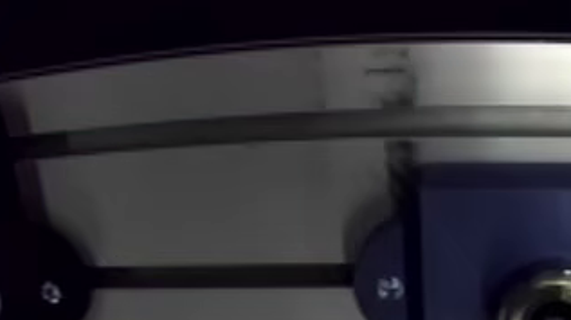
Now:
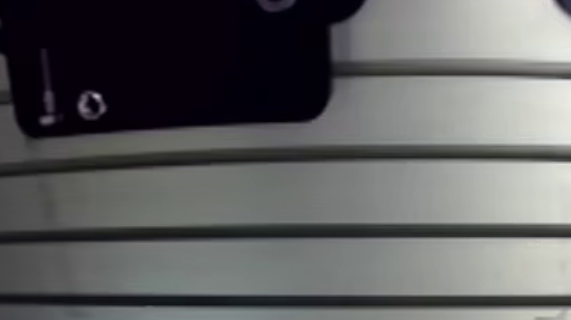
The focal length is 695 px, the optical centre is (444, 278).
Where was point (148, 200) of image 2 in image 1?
out of view
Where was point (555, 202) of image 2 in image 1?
out of view
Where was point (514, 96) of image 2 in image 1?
out of view
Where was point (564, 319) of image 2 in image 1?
out of view
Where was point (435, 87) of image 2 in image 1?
out of view
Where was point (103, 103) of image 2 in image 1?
out of view
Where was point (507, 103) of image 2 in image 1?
out of view
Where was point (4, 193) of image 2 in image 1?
out of view
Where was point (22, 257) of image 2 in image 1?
out of view
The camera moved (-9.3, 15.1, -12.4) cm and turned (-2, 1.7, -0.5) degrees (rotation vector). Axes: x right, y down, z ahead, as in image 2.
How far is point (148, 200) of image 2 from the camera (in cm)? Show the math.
Match in image 1: out of view, so can't triangulate
Depth by eye: about 40.5 cm
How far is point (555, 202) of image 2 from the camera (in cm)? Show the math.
Match in image 1: out of view, so can't triangulate
Depth by eye: about 40.9 cm
